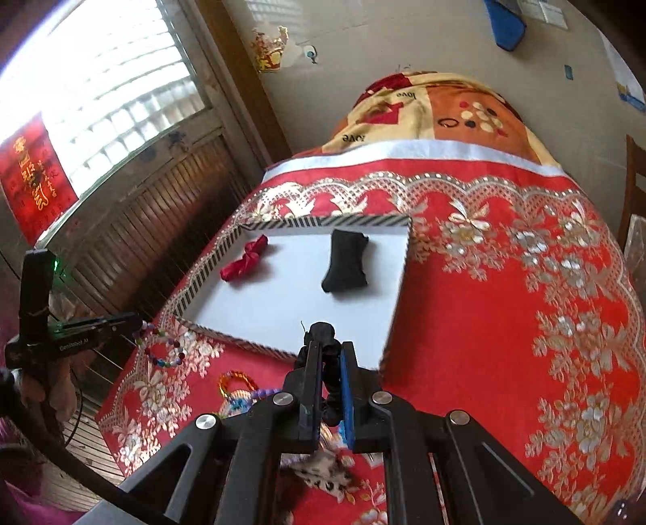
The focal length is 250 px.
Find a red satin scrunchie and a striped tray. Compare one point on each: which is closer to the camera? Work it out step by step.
Red satin scrunchie: pixel (241, 267), depth ≈ 38.8 cm
Striped tray: pixel (259, 312), depth ≈ 33.9 cm
Comparison: 33.9 < 38.8
Closer to the camera: striped tray
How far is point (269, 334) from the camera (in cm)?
30.8
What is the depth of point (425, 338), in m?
0.242
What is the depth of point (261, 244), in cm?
41.6
